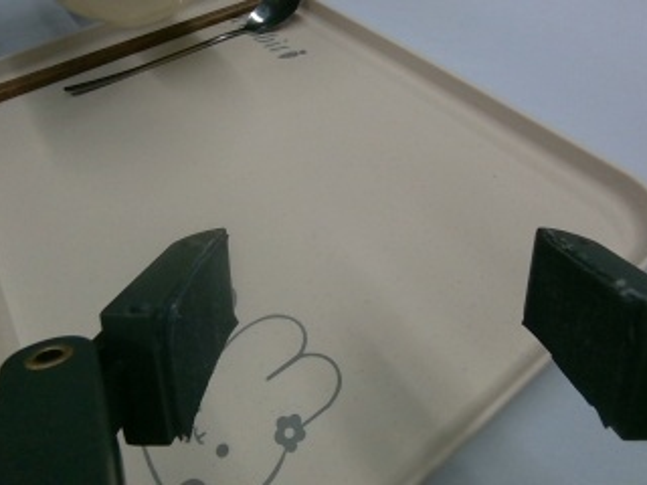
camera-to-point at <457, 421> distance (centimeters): 15
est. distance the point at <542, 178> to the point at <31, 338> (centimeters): 24
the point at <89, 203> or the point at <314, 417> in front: point at <314, 417>
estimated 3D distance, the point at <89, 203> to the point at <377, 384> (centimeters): 18
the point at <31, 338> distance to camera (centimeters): 19
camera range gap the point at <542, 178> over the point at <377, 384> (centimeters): 5
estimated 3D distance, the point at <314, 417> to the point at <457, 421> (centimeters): 5
